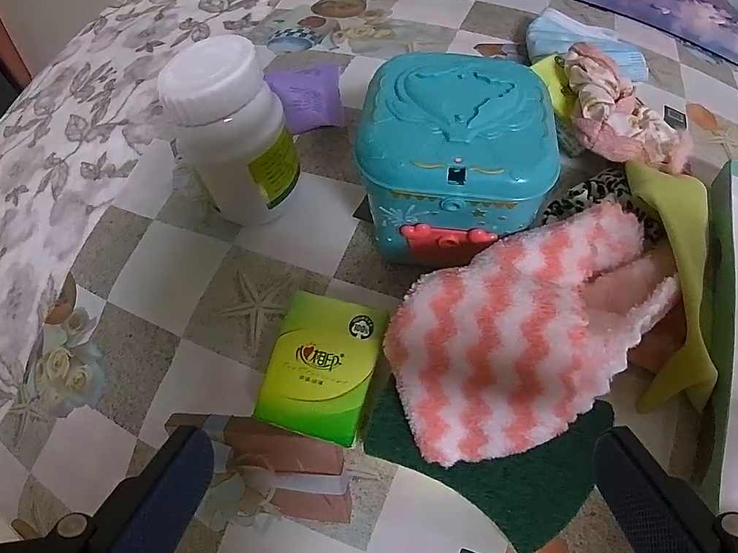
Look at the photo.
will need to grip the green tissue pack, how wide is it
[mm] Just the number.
47
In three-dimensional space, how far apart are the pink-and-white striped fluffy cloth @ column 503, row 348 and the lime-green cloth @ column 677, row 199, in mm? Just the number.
138
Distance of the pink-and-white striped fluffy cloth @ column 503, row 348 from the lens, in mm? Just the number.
150
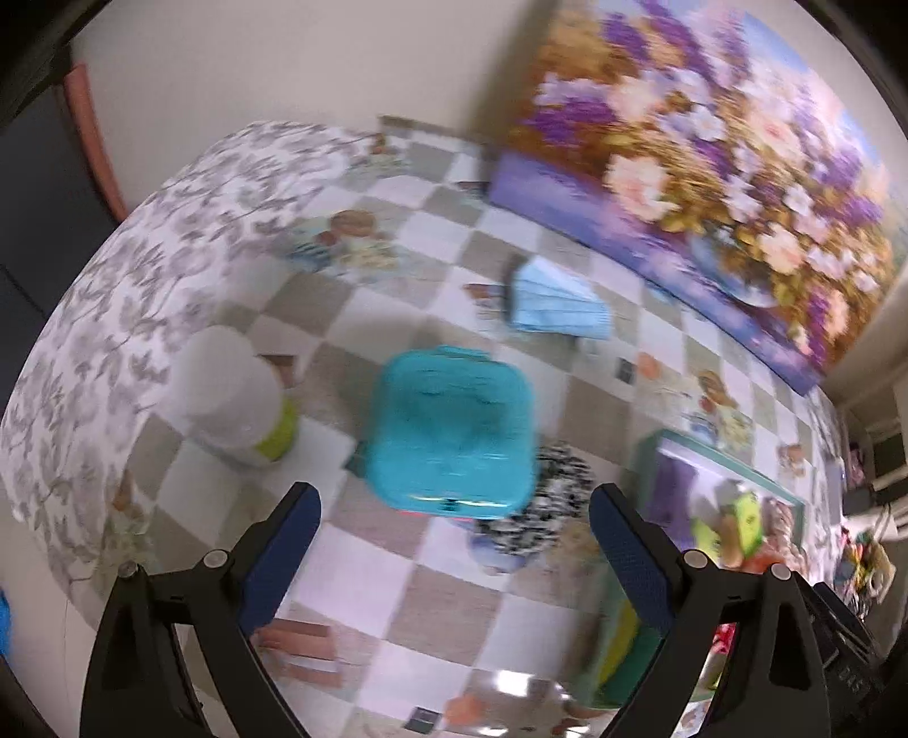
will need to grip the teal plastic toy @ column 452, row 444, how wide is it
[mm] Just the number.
79
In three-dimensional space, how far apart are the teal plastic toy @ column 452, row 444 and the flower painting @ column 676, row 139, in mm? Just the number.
373
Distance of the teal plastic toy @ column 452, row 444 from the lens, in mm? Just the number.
158
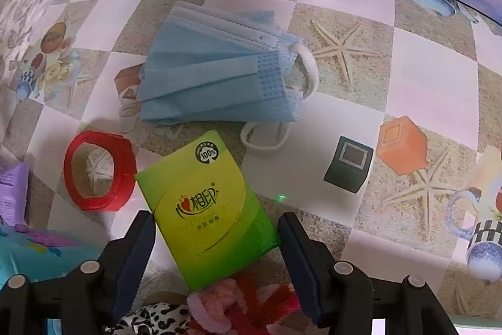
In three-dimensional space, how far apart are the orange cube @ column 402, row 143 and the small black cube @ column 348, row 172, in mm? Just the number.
35
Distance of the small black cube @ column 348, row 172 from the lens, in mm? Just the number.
119
